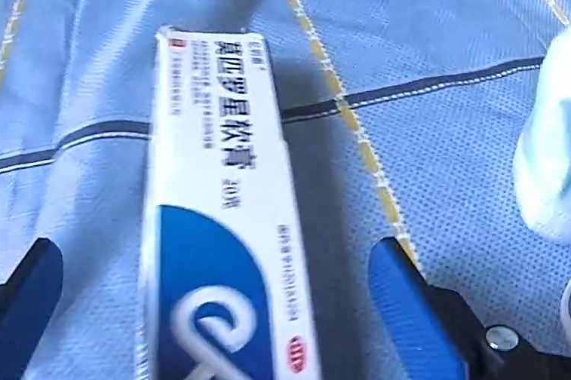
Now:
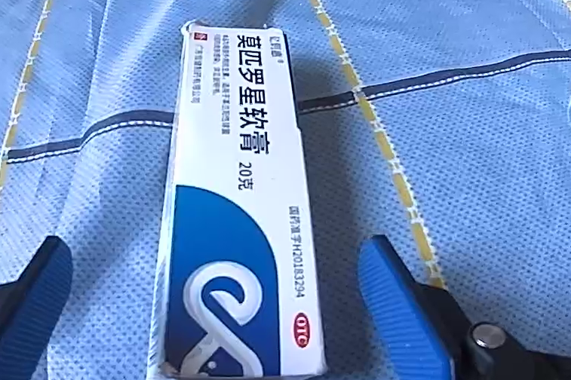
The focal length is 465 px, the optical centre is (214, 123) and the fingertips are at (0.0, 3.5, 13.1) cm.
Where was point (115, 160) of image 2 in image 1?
[90, 174]
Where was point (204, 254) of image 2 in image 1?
[191, 278]
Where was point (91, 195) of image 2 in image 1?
[66, 211]
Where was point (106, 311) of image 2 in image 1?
[84, 334]
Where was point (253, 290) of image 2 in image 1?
[246, 315]
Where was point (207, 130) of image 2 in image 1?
[188, 144]
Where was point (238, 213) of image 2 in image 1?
[225, 234]
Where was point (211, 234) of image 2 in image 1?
[198, 257]
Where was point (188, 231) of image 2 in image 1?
[174, 255]
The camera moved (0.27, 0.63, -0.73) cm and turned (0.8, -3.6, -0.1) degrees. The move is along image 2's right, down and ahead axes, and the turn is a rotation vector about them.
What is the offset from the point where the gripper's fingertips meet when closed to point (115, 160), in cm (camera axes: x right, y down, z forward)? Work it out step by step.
In image 1: (90, 174)
Lens distortion: small
With the camera's turn undone = (90, 174) rotated by (-0.8, 3.6, 0.1) degrees = (121, 180)
Shift in y = 180 - 160 = 20 px
Pixels from centre = 180 - 123 = 57 px
Depth = (focal length * move down - pixels from centre * move ahead) / shift = (465 * 0.63 - 57 * (-0.73)) / 20 = (292.95 - (-41.61)) / 20 = 334.56 / 20 = 16.7 cm
Right of the camera = (x - centre x) * depth / focal length = (115 - 214) * 16.7 / 465 = -3.6 cm
Down from the camera = (y - centre y) * depth / focal length = (160 - 123) * 16.7 / 465 = 1.3 cm
From the fingertips = (right, down, depth) - fingertips = (-3.6, 1.3, 16.7) - (0.0, 3.5, 13.1) = (-3.6, -2.2, 3.6) cm
Between the fingers? no
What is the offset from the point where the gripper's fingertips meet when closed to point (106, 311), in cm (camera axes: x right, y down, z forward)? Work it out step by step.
In image 1: (84, 334)
Lens distortion: too large to triangulate
Estimated depth ≈ 13.4 cm
Right of the camera ≈ -3.4 cm
Down from the camera ≈ 5.9 cm
From the fingertips = (right, down, depth) - fingertips = (-3.4, 5.9, 13.4) - (0.0, 3.5, 13.1) = (-3.4, 2.4, 0.3) cm
Between the fingers? no
